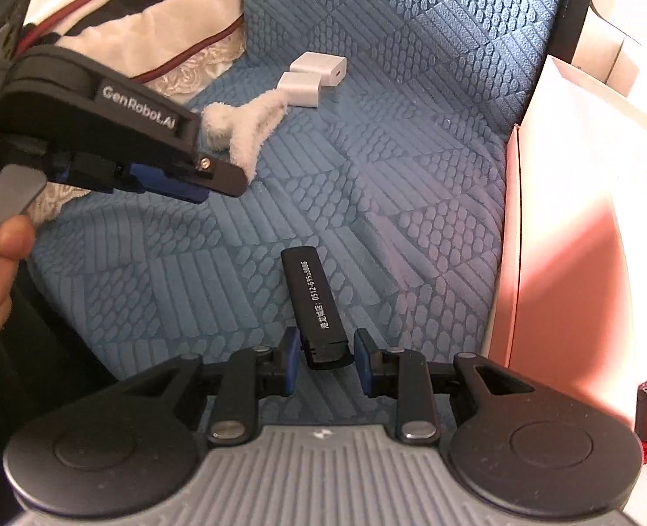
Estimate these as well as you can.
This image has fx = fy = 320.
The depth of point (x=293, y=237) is 23 cm.
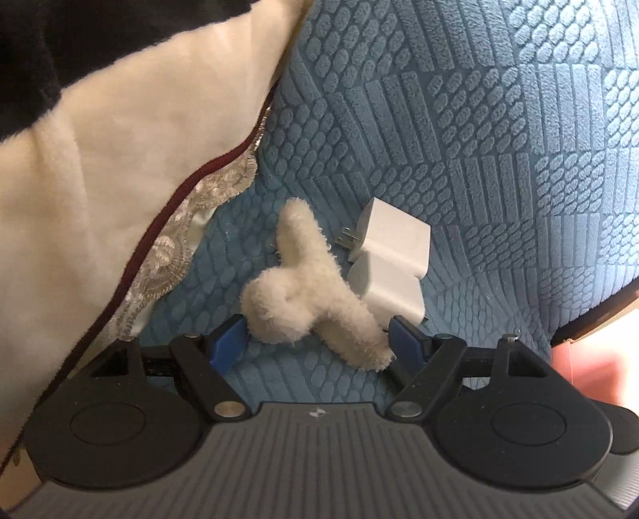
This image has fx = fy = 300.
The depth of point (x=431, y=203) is 21 cm.
